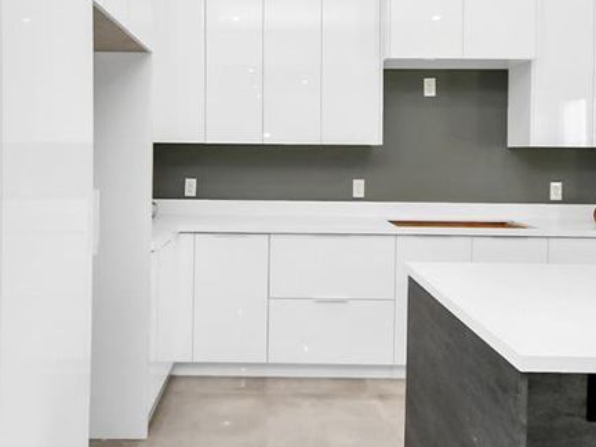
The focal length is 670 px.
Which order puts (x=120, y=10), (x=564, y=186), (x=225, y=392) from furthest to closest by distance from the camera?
(x=564, y=186), (x=225, y=392), (x=120, y=10)

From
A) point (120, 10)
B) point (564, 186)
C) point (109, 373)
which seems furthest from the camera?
point (564, 186)

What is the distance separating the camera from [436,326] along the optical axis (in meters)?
2.00

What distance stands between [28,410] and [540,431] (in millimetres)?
1071

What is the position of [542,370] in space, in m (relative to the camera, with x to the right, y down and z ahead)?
(0.47, 0.28, 1.35)

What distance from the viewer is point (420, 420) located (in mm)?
2185

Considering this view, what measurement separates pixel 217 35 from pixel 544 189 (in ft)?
7.28

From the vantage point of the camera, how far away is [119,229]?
282 centimetres

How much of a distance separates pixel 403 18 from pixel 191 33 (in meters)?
1.19

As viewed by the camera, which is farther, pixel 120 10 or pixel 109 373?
pixel 109 373

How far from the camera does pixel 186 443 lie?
295 cm

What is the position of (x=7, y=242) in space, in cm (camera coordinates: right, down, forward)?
(-57, 3, 130)

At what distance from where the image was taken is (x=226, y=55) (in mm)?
3749

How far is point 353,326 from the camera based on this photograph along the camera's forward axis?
12.2 ft

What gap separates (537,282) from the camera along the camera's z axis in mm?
1997

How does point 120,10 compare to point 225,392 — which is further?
point 225,392

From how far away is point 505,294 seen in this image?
183cm

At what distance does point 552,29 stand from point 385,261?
1608 mm

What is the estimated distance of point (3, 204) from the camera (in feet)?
4.17

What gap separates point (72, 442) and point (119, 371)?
3.82 feet

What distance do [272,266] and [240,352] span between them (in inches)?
19.5

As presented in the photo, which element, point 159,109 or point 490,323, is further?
point 159,109

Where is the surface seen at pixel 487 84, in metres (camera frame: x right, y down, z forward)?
(1.17, -0.87, 4.17)
